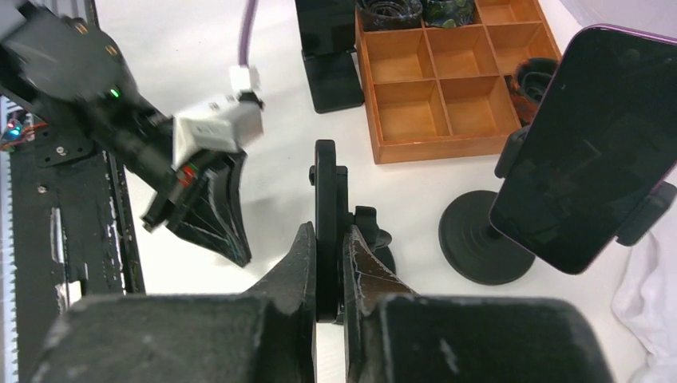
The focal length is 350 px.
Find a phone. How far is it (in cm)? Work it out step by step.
Pixel: (595, 148)
Edges: (535, 254), (659, 36)
Apparent size = √((659 − 535)² + (254 − 36)²) = 251 px
True size ≈ 14.3 cm
Distance = focal length × true size ÷ apparent size = 350 × 14.3 ÷ 251 = 19.9 cm
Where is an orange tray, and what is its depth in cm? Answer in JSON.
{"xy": [447, 88], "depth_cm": 44.9}
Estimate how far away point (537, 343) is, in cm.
3.2
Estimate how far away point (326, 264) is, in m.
0.10
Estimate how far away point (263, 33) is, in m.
0.52
